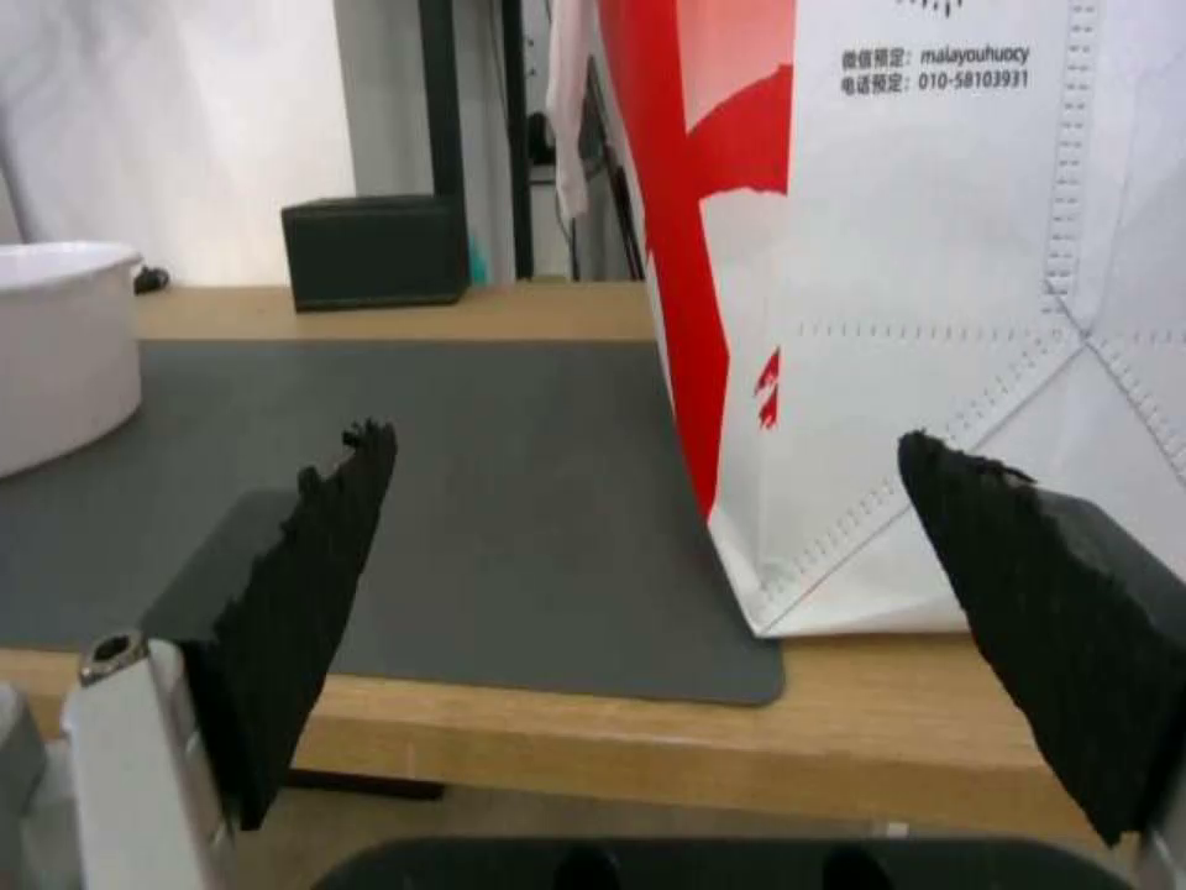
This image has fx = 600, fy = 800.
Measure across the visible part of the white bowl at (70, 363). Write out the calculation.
True size ~ 17.0 cm
Opposite edges: (70, 242), (70, 450)
Size in the image = 450 - 242 = 208 px
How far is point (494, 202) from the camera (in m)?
1.434
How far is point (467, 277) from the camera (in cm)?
82.8
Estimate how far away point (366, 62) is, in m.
0.910
